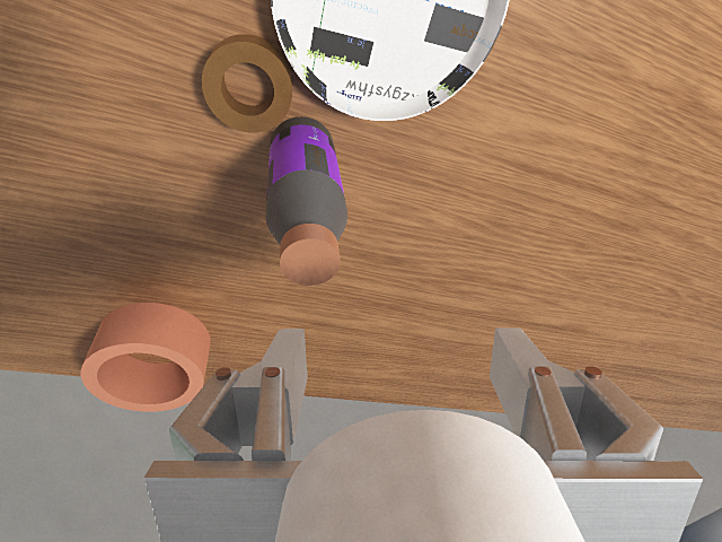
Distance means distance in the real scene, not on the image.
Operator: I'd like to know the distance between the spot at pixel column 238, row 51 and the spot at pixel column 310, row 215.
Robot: about 11.5 cm
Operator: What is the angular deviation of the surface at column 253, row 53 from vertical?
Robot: about 90 deg
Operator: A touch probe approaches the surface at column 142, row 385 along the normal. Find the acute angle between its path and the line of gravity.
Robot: about 90 deg
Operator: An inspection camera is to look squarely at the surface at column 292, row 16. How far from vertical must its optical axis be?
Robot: about 0 deg
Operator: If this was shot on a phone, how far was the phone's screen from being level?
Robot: about 41 deg
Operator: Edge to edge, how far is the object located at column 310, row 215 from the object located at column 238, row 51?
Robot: about 0.6 cm
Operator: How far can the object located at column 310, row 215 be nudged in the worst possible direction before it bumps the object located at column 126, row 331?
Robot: about 17.3 cm
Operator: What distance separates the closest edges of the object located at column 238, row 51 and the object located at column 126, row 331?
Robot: about 19.2 cm
